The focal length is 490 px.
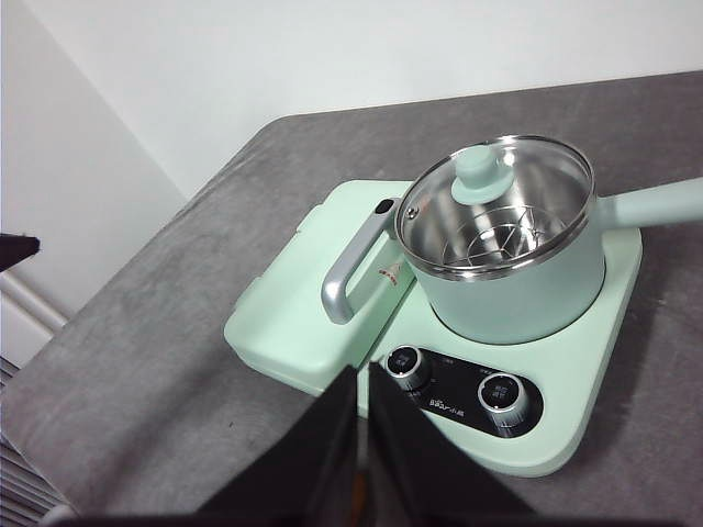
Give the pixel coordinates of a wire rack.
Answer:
(494, 240)

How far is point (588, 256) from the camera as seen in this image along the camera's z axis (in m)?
0.366

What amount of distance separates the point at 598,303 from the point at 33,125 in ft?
4.984

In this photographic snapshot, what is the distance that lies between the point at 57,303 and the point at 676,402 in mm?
1593

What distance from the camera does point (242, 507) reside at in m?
0.068

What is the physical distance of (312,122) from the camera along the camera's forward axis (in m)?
1.035

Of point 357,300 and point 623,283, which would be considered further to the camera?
point 357,300

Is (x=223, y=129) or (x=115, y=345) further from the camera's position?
(x=223, y=129)

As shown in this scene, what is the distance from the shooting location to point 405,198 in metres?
0.439

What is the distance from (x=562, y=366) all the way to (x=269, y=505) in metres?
0.345

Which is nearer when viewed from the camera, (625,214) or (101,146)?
(625,214)

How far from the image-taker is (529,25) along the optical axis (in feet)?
2.299

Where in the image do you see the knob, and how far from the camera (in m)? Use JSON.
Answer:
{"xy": [477, 175], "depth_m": 0.368}

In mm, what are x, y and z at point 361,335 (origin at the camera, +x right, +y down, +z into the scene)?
(1, 66, 444)

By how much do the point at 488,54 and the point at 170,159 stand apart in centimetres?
115.0

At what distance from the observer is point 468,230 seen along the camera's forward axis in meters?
0.409

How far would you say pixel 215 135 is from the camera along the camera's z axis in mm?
1343

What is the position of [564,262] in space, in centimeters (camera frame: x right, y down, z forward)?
(14.4, 0.1, 35.0)

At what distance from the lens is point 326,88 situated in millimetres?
999
